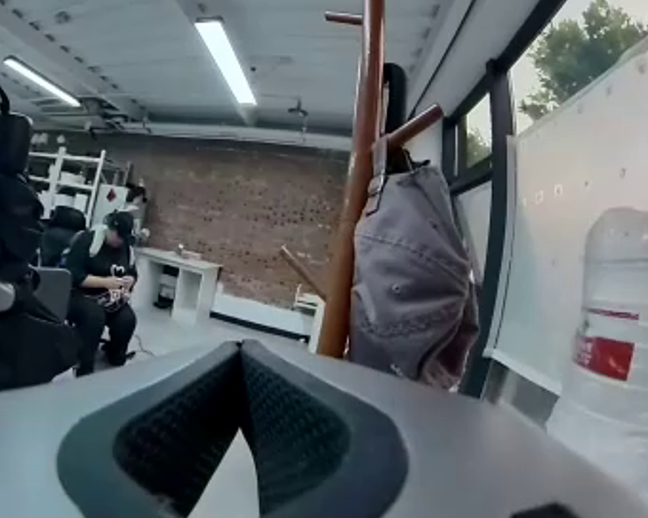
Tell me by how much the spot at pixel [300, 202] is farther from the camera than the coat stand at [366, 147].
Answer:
3.44 metres
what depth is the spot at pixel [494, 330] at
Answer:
1.70 metres
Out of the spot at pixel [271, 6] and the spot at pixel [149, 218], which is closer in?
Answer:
the spot at pixel [271, 6]
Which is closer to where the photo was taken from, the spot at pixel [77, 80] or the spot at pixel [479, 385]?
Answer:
the spot at pixel [479, 385]
